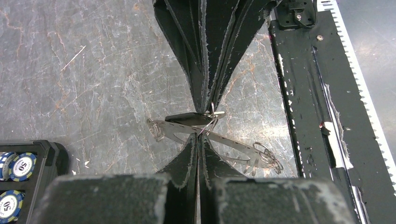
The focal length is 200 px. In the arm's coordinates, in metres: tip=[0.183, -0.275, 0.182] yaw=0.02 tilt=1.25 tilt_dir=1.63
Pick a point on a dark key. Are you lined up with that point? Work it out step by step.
Dark key: at (187, 119)
Where the gripper would land if lowered straight down: (215, 163)
Gap right in the image: about -0.010 m
Gap up in the image: about 0.018 m
Image right, in the arm's axes = (cos(yaw), sin(yaw)) = (cos(0.02), sin(0.02)) = (1.000, 0.020)
Image up, in the arm's axes = (-sin(yaw), cos(yaw)) = (-0.020, 1.000)
Move = gap right * image right + gap up * image up = -0.010 * (1.000, 0.020) + 0.018 * (-0.020, 1.000) = (-0.010, 0.018) m
Target = tip + move = (0.183, -0.275) + (-0.010, 0.018) = (0.173, -0.257) m
Length of the move = sqrt((-0.010)^2 + 0.018^2) = 0.021 m
Lined up (within 0.02 m)? 0.021 >= 0.02, so no
